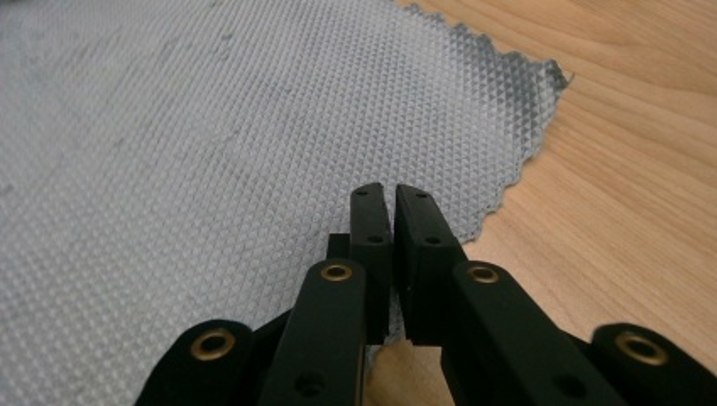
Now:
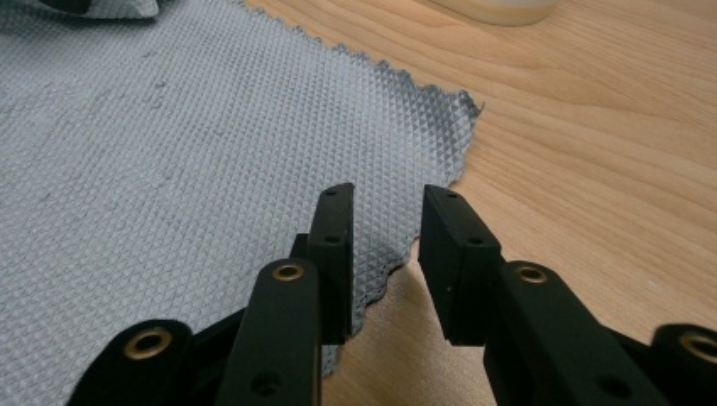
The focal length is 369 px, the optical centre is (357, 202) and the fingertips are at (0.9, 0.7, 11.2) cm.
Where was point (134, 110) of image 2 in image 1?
[201, 61]
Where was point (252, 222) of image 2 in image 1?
[320, 183]
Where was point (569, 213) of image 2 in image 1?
[653, 206]
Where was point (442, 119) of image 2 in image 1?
[523, 90]
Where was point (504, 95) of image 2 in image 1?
[588, 73]
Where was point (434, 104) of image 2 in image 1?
[515, 73]
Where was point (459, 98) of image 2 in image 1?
[545, 68]
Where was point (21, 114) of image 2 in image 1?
[93, 57]
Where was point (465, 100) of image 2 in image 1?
[553, 71]
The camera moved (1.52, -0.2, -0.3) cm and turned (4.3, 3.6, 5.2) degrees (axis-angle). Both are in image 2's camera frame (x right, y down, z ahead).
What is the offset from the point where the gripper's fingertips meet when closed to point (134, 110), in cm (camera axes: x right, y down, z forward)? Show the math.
Match in image 1: (201, 61)
Lens distortion: small
Without the rotation = (201, 61) rotated by (-4.3, -3.6, -5.2) degrees = (166, 104)
Parallax in x = 166 - 134 = 32 px
Pixels from centre = 166 - 357 = -191 px
Depth = (focal length * move right - pixels from centre * move ahead) / parallax = (369 * 1.52 - (-191) * (-0.3)) / 32 = (560.88 - 57.3) / 32 = 503.58 / 32 = 15.7 cm
Right of the camera: about -9.6 cm
Down from the camera: about -4.0 cm
From the fingertips = (right, down, depth) - fingertips = (-9.6, -4.0, 15.7) - (0.9, 0.7, 11.2) = (-10.5, -4.7, 4.5) cm
Between the fingers? no
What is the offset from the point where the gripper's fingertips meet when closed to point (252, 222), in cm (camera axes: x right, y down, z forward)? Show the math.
Match in image 1: (320, 183)
Lens distortion: small
Without the rotation = (320, 183) rotated by (-4.3, -3.6, -5.2) degrees = (296, 215)
Parallax in x = 296 - 252 = 44 px
Pixels from centre = 296 - 357 = -61 px
Depth = (focal length * move right - pixels from centre * move ahead) / parallax = (369 * 1.52 - (-61) * (-0.3)) / 44 = (560.88 - 18.3) / 44 = 542.58 / 44 = 12.3 cm
Right of the camera = (x - centre x) * depth / focal length = (252 - 357) * 12.3 / 369 = -3.5 cm
Down from the camera = (y - centre y) * depth / focal length = (222 - 202) * 12.3 / 369 = 0.7 cm
From the fingertips = (right, down, depth) - fingertips = (-3.5, 0.7, 12.3) - (0.9, 0.7, 11.2) = (-4.4, 0.0, 1.1) cm
Between the fingers? maybe
